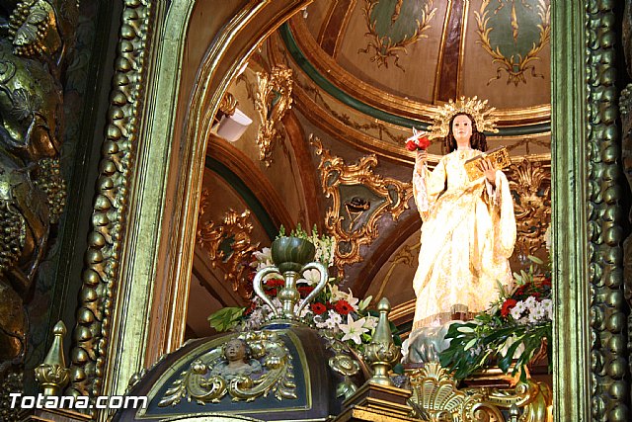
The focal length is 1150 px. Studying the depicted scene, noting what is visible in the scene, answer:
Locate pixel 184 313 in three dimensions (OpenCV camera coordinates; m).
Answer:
(-0.45, 0.35, 3.92)

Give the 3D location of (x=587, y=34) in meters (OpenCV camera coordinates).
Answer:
(0.80, -0.52, 3.38)

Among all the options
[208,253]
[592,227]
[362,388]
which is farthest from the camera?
[208,253]

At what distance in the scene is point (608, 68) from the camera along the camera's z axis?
328 cm

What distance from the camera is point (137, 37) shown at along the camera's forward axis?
3844 mm

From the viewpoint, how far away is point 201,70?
4176 millimetres

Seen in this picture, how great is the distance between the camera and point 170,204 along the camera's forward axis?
12.6 feet

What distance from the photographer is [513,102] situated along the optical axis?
23.5 feet

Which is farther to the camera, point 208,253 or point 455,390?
point 208,253

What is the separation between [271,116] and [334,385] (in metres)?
4.38

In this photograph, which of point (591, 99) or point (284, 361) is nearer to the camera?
point (284, 361)

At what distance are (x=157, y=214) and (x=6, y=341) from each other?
2.44 ft

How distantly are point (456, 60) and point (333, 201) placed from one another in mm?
1189

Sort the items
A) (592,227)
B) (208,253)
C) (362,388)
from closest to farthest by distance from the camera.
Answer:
1. (362,388)
2. (592,227)
3. (208,253)

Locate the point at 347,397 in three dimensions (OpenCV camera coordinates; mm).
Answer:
(54, 322, 1979)

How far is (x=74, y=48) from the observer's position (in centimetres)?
368

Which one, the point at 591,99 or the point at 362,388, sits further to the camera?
the point at 591,99

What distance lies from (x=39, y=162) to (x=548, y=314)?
156 centimetres

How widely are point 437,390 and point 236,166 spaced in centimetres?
285

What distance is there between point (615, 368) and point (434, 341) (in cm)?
118

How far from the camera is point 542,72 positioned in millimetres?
7188

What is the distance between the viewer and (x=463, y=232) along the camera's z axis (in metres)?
4.75

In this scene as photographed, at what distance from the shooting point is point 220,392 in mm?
2053
